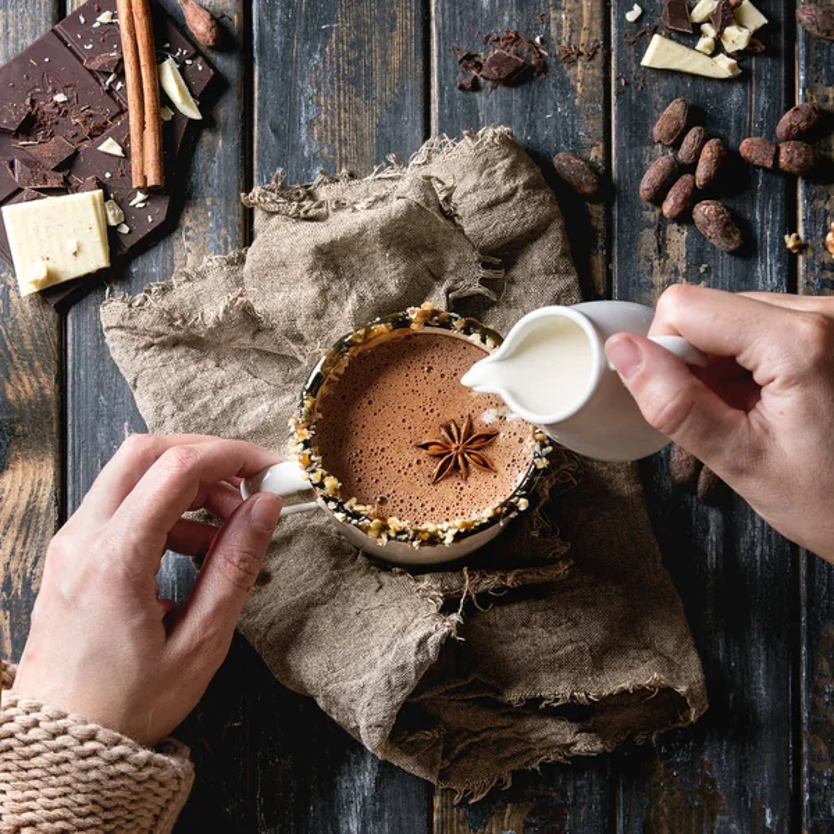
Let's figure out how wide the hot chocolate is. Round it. Somewhere near 0.08 m.
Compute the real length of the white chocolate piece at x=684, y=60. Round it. Probably 0.04 m.
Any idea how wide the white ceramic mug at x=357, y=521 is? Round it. The white ceramic mug at x=357, y=521: about 0.09 m.
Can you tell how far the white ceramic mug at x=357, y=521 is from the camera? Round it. 0.55 m or so.
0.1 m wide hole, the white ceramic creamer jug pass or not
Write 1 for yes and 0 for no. 1
